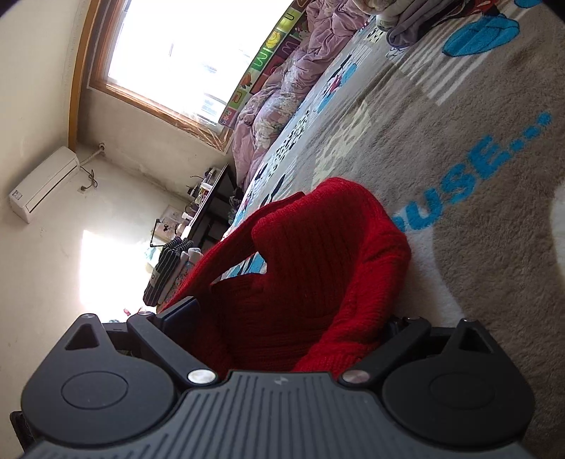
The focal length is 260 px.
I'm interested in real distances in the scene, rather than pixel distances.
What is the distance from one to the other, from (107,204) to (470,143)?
259.8 centimetres

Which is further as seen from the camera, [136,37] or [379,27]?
[136,37]

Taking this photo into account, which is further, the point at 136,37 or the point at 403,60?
the point at 136,37

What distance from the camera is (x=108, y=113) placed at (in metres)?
1.927

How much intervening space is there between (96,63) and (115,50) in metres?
0.224

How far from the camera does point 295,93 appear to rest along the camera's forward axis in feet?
4.297

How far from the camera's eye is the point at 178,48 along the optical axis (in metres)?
1.536

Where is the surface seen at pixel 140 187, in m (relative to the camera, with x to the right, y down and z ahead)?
(-1.403, -0.518, 2.365)

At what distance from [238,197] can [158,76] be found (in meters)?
1.271

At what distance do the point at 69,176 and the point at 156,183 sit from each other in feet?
3.148

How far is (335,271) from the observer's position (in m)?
0.140

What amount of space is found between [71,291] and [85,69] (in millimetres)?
1960

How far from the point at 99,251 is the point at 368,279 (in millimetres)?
2278

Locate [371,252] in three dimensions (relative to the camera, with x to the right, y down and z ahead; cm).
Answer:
(4.5, 0.7, 12.2)

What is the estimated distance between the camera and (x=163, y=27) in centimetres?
139.6

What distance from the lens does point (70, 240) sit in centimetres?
169.3

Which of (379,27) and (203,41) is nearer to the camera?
(379,27)

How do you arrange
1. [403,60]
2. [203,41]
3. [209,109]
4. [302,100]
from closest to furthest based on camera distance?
[403,60] → [302,100] → [203,41] → [209,109]

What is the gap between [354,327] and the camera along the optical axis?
0.100 meters

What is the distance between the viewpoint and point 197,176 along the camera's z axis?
235.7 cm

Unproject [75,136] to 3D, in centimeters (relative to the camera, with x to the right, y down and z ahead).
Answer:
(-209.5, -105.0, 194.7)

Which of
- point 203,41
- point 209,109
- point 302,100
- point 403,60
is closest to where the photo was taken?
point 403,60

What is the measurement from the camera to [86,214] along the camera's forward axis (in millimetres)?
1888
